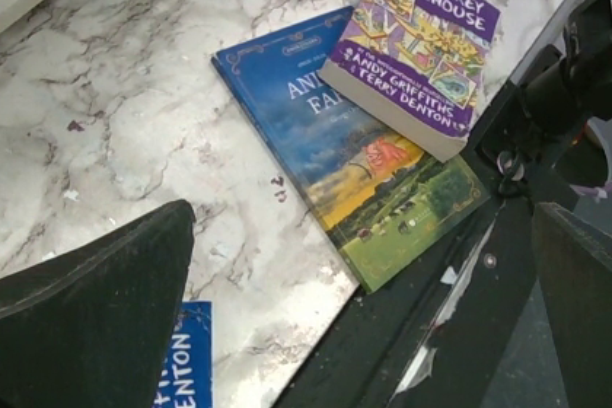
<question>How much further along its pointing direction must the tool tip go to reach the level of the book @ (x=385, y=201)?
A. 8.2 cm
B. 16.8 cm</question>
<answer>B</answer>
<question>The gripper needs to line up with the book @ (x=385, y=201); what side-to-side move does that take?</question>
<answer>0.5 cm right.</answer>
